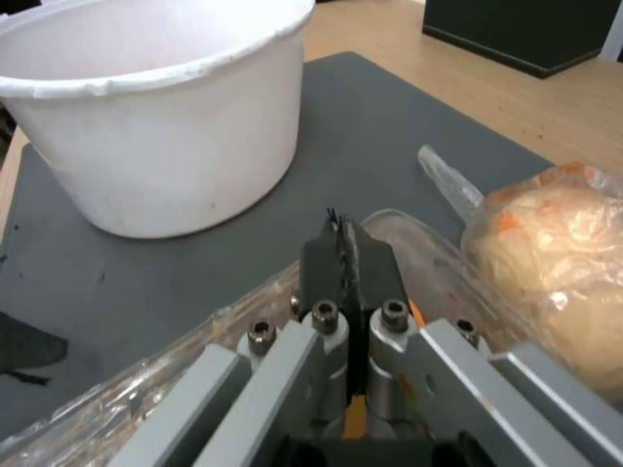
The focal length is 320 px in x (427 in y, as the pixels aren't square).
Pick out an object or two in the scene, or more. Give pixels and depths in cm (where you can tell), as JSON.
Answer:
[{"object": "clear plastic tray", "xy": [195, 350]}, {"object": "knotted bag", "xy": [557, 259], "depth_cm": 13.7}]

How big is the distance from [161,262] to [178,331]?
53 millimetres

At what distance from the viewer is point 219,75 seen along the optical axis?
0.17 metres

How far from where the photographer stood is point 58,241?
0.24 metres

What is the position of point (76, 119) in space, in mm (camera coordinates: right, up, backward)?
(-124, 45, -166)

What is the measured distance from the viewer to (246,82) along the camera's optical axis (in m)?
0.19

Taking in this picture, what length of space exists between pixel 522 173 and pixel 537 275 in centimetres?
13.8

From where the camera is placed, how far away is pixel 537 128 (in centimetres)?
29.3

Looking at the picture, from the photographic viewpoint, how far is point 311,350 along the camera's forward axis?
79 millimetres

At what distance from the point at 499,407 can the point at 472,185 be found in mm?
194

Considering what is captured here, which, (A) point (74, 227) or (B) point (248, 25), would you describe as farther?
(B) point (248, 25)

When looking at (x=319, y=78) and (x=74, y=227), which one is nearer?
(x=74, y=227)

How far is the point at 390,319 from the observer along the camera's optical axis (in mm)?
91

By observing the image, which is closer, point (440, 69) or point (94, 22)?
point (94, 22)

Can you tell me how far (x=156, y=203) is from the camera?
0.676ft

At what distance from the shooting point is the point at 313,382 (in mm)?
82

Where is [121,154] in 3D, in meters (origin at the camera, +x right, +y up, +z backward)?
(-0.109, 0.034, -0.180)

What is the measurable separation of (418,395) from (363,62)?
1.287 feet
